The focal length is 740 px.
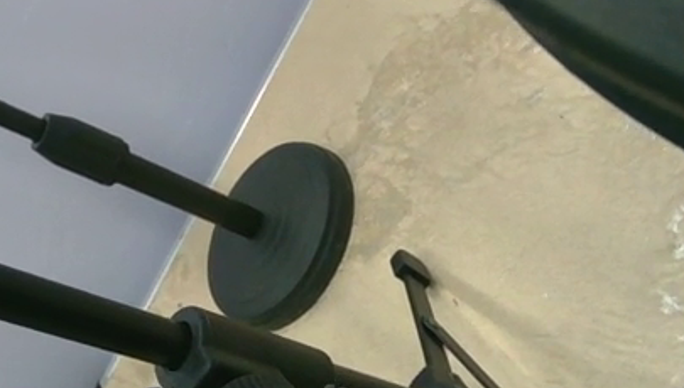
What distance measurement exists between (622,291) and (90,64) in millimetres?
396

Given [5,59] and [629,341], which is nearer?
[629,341]

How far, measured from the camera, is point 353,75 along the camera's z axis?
1.276ft

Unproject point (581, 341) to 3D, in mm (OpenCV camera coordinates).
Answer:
(80, 50, 258)

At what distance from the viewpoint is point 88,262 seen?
1.891 feet

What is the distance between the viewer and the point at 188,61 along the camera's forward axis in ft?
1.793

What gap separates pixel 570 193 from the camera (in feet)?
0.915

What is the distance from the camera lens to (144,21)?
1.702ft

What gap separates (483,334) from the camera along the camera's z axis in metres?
0.285

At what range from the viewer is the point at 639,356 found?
0.243 metres

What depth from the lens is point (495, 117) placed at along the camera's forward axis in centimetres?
31.4

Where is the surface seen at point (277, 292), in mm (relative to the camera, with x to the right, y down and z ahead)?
(-33, 49, 362)

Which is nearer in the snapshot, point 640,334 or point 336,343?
point 640,334

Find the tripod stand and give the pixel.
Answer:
(12, 299)

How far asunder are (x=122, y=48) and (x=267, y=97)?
14.5cm

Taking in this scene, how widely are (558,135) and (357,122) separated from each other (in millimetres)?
115

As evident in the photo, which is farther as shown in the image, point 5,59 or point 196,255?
point 5,59

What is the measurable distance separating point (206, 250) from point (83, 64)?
17.8cm
